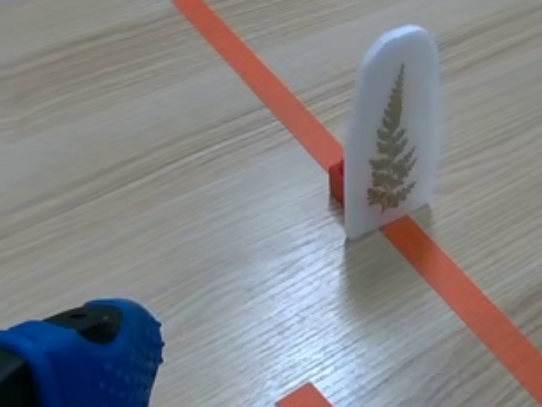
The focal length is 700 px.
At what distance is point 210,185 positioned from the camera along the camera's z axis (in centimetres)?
41.0

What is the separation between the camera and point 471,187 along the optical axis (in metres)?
0.401

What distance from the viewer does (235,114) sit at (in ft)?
1.473

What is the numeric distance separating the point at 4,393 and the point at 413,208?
0.327 metres

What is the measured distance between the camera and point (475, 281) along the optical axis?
356 mm

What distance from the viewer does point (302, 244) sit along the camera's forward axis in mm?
378

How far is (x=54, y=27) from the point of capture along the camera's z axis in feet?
1.684

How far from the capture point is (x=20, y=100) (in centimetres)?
46.5

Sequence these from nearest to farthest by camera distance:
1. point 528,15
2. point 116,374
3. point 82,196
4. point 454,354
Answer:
point 116,374 < point 454,354 < point 82,196 < point 528,15

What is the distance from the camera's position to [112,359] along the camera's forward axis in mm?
99

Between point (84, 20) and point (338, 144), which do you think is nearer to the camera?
point (338, 144)

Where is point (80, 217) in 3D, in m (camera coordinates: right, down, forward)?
(-0.102, 0.009, 0.398)

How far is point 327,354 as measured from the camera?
0.332m

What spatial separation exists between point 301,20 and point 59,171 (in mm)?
201

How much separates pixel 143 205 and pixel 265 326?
10.6cm

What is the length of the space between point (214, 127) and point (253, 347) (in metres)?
0.158

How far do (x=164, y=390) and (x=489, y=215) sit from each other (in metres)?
0.200

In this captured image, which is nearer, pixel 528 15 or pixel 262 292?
pixel 262 292

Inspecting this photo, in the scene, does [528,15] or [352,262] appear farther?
[528,15]

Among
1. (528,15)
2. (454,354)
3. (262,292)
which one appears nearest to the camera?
(454,354)

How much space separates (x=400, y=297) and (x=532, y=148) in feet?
0.466

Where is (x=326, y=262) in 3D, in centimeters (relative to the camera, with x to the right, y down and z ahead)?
(2.9, 3.1, 37.0)

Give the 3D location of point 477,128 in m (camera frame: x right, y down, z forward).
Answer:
(0.128, -0.047, 0.433)
